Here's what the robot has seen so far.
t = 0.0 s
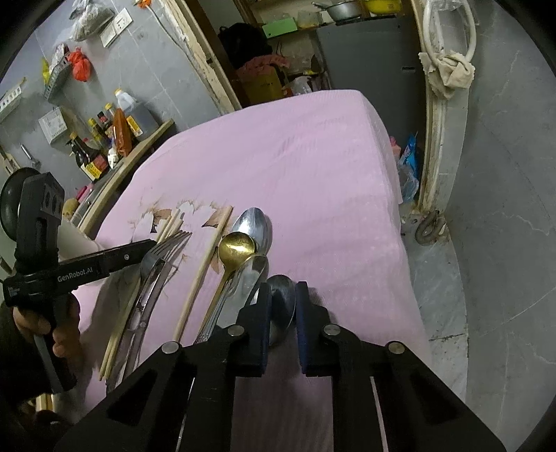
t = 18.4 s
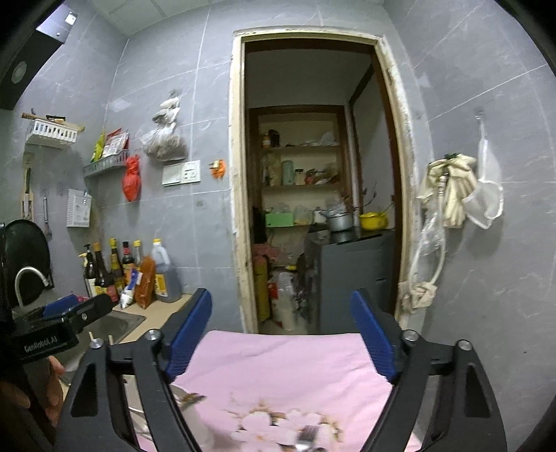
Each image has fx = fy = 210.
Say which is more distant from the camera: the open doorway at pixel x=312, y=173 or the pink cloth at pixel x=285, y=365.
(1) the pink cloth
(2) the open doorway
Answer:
2
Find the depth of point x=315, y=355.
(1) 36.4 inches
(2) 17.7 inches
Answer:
2
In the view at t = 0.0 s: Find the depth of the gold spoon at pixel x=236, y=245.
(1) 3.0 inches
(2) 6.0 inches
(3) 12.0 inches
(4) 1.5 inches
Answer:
2
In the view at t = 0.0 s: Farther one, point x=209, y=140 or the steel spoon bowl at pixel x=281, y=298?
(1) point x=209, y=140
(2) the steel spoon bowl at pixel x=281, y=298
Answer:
1
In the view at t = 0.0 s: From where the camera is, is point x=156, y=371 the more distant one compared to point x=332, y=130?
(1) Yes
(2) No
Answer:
2
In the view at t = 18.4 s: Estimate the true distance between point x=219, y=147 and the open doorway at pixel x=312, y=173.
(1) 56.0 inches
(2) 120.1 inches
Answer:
1
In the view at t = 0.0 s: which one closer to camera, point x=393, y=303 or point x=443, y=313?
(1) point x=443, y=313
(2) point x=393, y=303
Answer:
2
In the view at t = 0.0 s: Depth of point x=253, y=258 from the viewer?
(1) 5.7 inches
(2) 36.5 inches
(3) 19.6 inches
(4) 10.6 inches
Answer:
1
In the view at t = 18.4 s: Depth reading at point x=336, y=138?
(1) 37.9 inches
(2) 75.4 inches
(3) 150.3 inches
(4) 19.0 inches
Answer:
2
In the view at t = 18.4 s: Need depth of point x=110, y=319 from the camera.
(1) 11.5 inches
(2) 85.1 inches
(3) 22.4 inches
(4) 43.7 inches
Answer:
3
